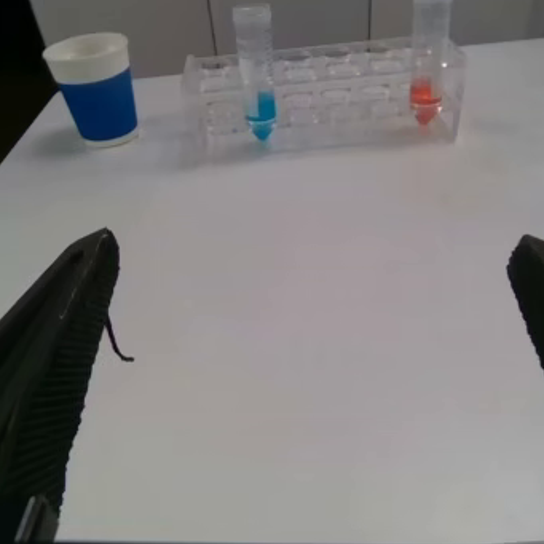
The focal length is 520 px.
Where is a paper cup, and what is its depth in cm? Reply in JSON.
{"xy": [88, 59], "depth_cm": 44.9}
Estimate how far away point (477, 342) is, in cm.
28.6
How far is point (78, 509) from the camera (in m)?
0.234
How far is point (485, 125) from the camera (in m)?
0.478
